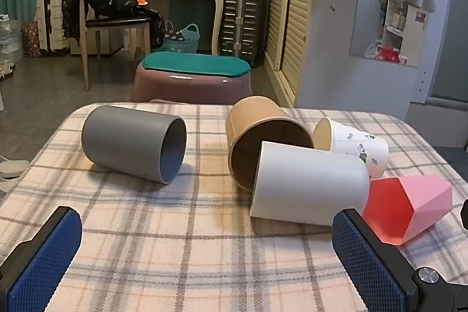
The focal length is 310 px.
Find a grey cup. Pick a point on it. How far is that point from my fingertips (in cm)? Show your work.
Where the fingertips would meet: at (204, 203), depth ≈ 13.1 cm
Grey cup: at (134, 142), depth ≈ 29.8 cm
Ahead = object depth - fingertip depth = 29.8 - 13.1 = 16.7 cm
Right of the fingertips ≈ -7.0 cm
Down from the fingertips ≈ -1.6 cm
Distance = √(ahead² + right² + down²) = √(16.7² + (-7.0)² + (-1.6)²) = 18.2 cm
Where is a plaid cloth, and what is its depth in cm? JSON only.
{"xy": [177, 270], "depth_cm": 22.5}
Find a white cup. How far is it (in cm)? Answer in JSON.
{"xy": [309, 183], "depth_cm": 24.3}
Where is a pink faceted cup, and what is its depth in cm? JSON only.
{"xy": [409, 208], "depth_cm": 21.2}
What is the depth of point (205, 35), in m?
2.547
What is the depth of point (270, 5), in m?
2.313
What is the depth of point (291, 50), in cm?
180.3
